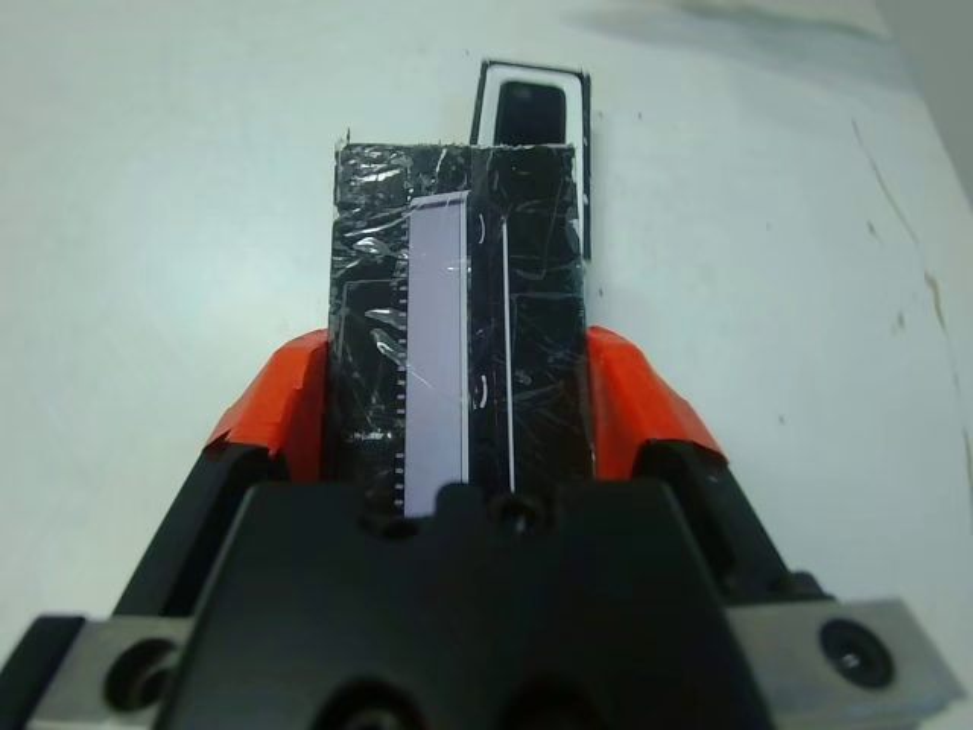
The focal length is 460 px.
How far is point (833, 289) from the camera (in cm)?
18.3
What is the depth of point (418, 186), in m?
0.12
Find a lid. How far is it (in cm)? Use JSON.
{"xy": [455, 329], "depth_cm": 11.2}
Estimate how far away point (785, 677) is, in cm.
4.4
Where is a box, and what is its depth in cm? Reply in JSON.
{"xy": [532, 108], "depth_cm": 18.8}
